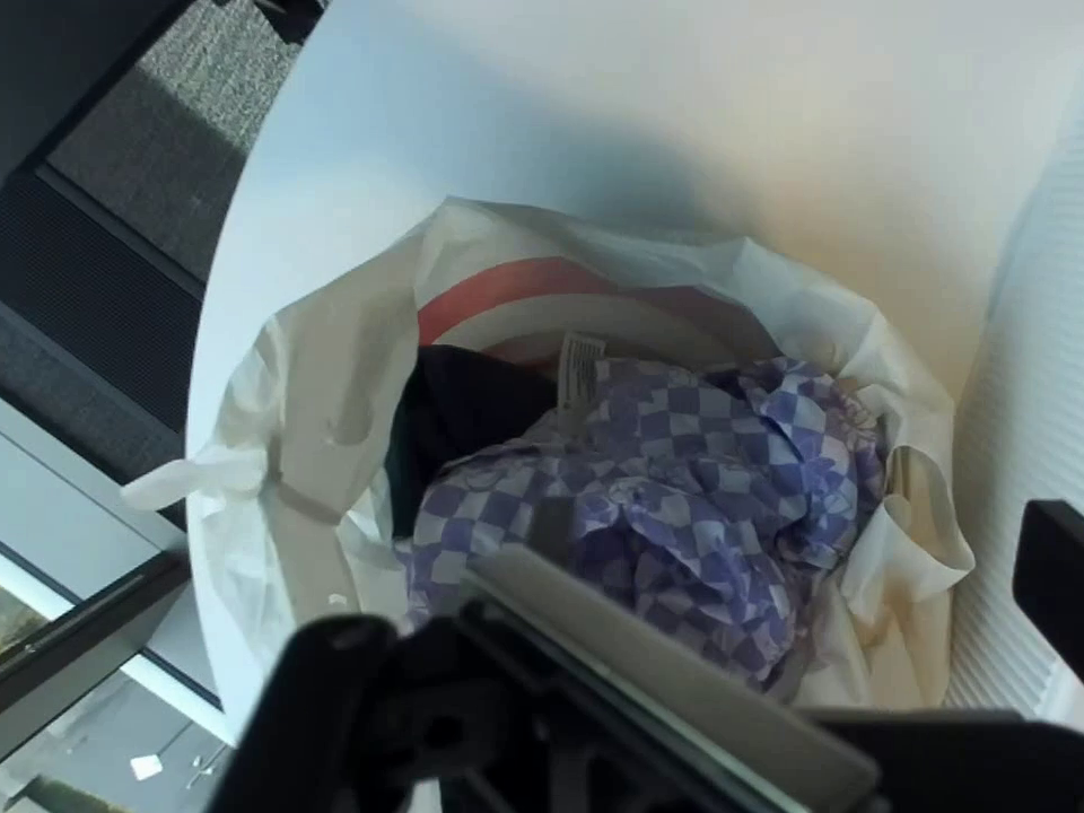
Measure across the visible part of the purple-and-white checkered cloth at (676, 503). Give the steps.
Real span ≈ 19.0 cm
Endpoints: (452, 463), (855, 536)
Apparent span = sqrt((855 - 452)^2 + (536 - 463)^2) = 410 px
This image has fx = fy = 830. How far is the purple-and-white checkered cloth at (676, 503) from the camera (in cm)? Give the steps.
Distance = focal length * real span / apparent span = 830 * 19.0 / 410 = 38.5 cm
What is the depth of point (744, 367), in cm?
42.0
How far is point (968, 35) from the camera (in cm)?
40.9
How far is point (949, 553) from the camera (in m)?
0.376
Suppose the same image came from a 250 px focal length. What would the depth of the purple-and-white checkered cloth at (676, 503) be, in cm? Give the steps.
Distance = focal length * real span / apparent span = 250 * 19.0 / 410 = 11.6 cm
